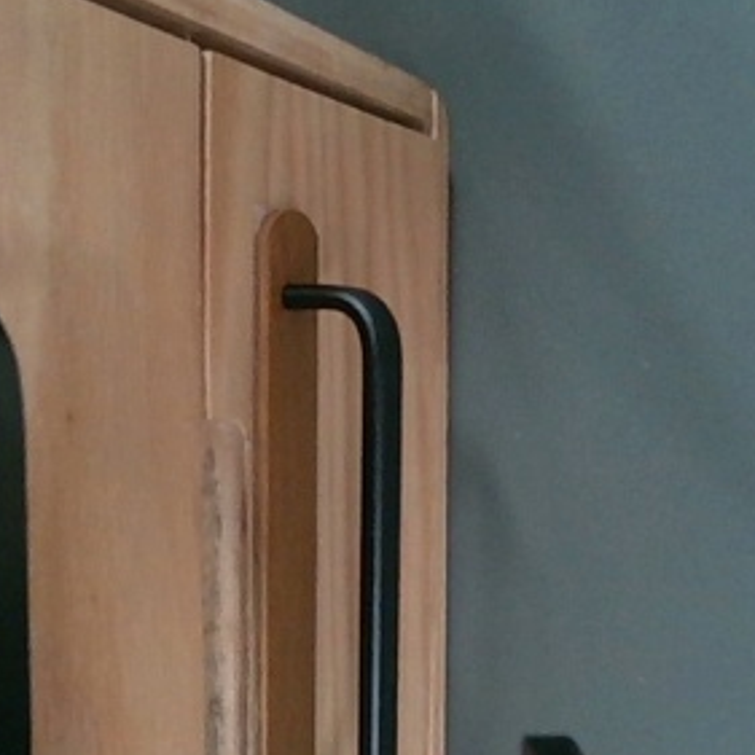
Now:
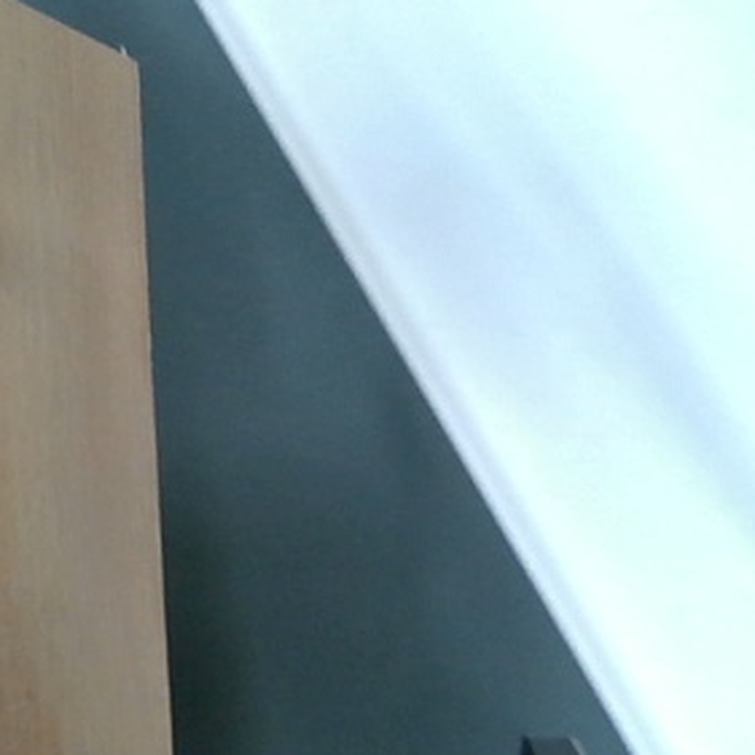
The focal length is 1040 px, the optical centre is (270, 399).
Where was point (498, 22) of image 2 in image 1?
out of view
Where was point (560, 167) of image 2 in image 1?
out of view
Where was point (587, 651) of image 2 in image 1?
out of view
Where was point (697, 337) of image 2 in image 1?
out of view
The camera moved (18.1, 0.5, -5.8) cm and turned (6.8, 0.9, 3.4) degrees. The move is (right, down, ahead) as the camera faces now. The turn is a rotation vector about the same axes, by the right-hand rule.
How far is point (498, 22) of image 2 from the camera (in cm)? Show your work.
In image 1: out of view, so can't triangulate
Depth ≈ 35.1 cm
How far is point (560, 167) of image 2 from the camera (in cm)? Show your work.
In image 1: out of view, so can't triangulate
Depth ≈ 34.0 cm
